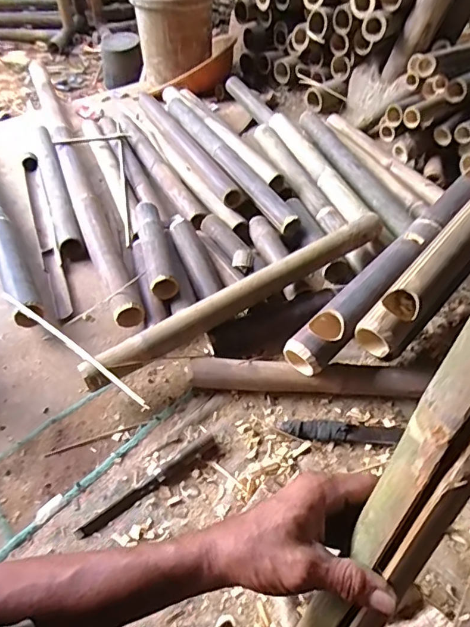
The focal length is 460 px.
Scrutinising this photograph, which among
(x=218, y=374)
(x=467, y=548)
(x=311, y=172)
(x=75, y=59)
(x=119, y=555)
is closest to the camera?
(x=119, y=555)

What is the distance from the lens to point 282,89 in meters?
1.642

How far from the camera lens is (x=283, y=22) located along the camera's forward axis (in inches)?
61.25

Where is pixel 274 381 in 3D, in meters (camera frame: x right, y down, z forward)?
(0.067, 0.117, 0.798)

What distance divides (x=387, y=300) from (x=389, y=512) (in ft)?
1.683

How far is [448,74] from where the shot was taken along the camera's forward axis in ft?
3.856

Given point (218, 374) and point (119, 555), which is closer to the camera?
point (119, 555)

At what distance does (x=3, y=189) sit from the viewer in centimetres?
126.6

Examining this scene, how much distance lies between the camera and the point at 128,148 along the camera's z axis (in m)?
1.316

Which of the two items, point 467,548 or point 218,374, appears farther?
point 218,374

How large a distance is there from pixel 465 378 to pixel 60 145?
133.7 cm

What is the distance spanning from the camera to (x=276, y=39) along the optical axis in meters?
1.607

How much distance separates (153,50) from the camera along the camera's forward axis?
1.596 metres

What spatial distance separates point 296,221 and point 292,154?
282mm

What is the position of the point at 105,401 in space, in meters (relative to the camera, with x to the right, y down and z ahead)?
(-0.230, 0.155, 0.811)

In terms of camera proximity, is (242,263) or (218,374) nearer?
(218,374)

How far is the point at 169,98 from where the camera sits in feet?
4.619

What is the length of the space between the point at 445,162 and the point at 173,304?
0.853m

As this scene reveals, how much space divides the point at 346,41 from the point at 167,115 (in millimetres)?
597

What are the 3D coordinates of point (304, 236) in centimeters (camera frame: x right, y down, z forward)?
(15.8, -17.7, 105.7)

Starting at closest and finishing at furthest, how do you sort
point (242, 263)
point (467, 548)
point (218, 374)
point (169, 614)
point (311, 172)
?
point (169, 614) → point (467, 548) → point (218, 374) → point (242, 263) → point (311, 172)

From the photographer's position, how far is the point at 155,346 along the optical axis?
2.591 feet

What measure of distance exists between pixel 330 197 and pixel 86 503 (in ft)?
2.737
